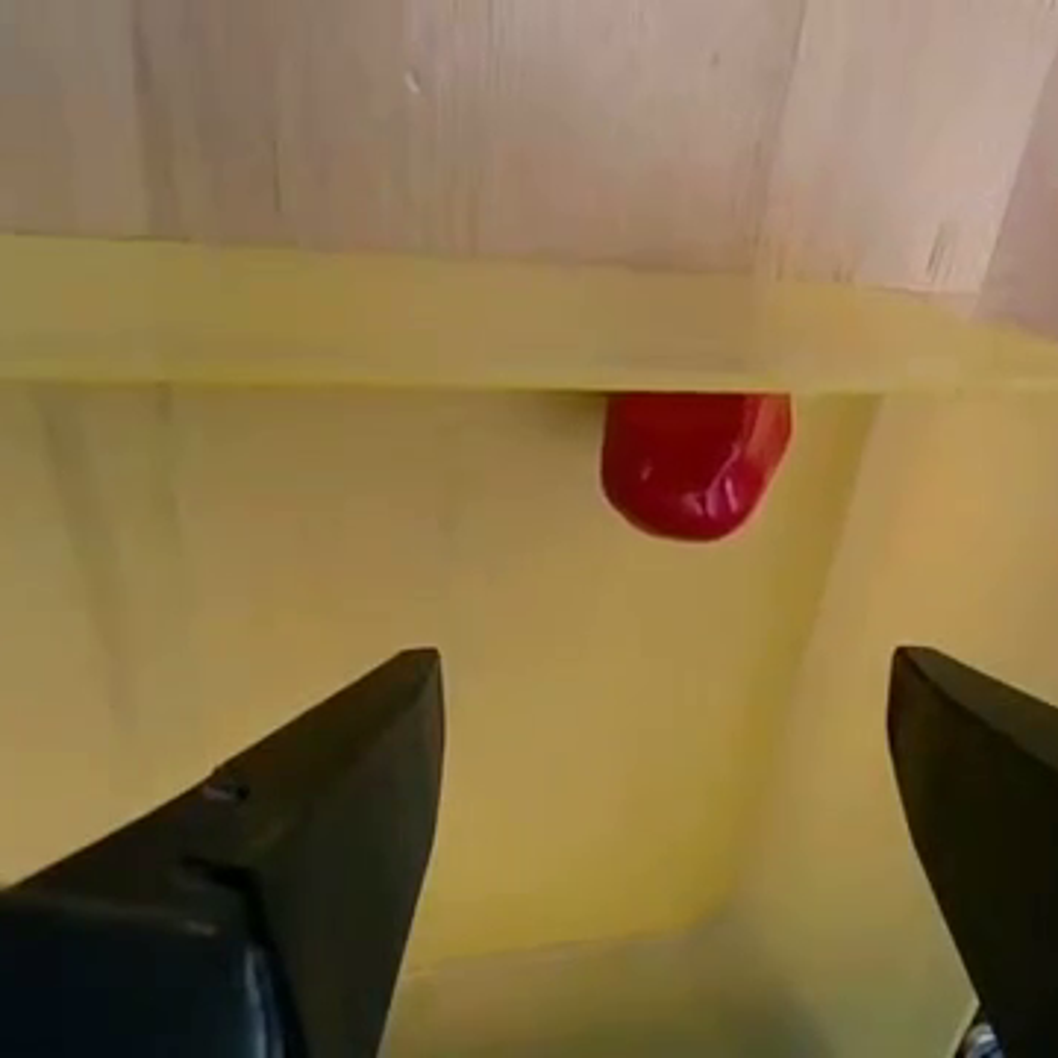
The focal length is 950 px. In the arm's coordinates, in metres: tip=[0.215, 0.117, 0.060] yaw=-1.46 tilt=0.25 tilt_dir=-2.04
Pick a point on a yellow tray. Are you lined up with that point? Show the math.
Yellow tray: at (22, 577)
Where the gripper would land: (551, 441)
Error right in the picture ~ -0.092 m
Error up in the picture ~ -0.015 m
Picture right, in the arm's axes = (cos(yaw), sin(yaw)) = (cos(-1.46), sin(-1.46)) = (0.111, -0.994)
Picture up, in the arm's axes = (-sin(yaw), cos(yaw)) = (0.994, 0.111)
Move = error right * picture right + error up * picture up = -0.092 * (0.111, -0.994) + (-0.015) * (0.994, 0.111) = (-0.025, 0.090) m
Goal = tip + move = (0.215, 0.117) + (-0.025, 0.090) = (0.190, 0.207) m
Length of the move = sqrt((-0.025)**2 + 0.090**2) = 0.093 m
Lined up (within 0.02 m)? 0.093 >= 0.02, so no
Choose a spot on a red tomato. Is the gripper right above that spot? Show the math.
Red tomato: at (692, 454)
Where the gripper would land: (551, 441)
Error right in the picture ~ 0.015 m
Error up in the picture ~ 0.010 m
Picture right, in the arm's axes = (cos(yaw), sin(yaw)) = (cos(-1.46), sin(-1.46)) = (0.111, -0.994)
Picture up, in the arm's axes = (-sin(yaw), cos(yaw)) = (0.994, 0.111)
Move = error right * picture right + error up * picture up = 0.015 * (0.111, -0.994) + 0.010 * (0.994, 0.111) = (0.012, -0.014) m
Goal = tip + move = (0.215, 0.117) + (0.012, -0.014) = (0.227, 0.103) m
Length of the move = sqrt(0.012**2 + (-0.014)**2) = 0.018 m
Lined up (within 0.02 m)? 0.018 < 0.02, so yes
